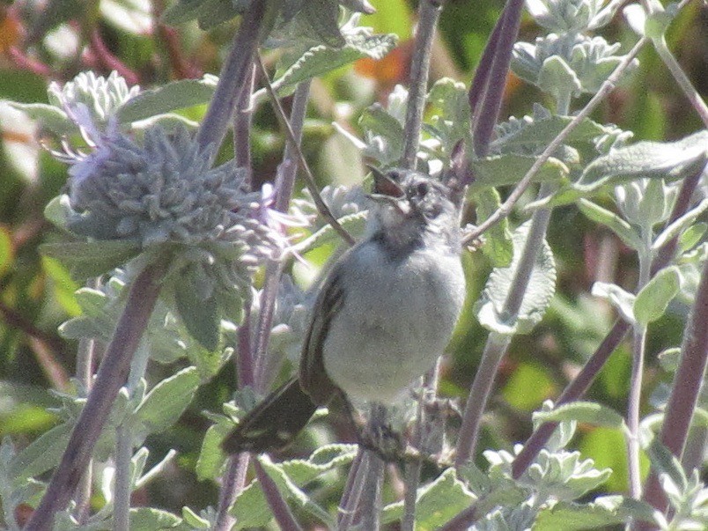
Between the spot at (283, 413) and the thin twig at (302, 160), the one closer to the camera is the thin twig at (302, 160).
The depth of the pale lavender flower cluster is 18.3 inches.
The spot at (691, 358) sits 19.0 inches from the camera.
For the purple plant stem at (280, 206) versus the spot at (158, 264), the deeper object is the purple plant stem at (280, 206).
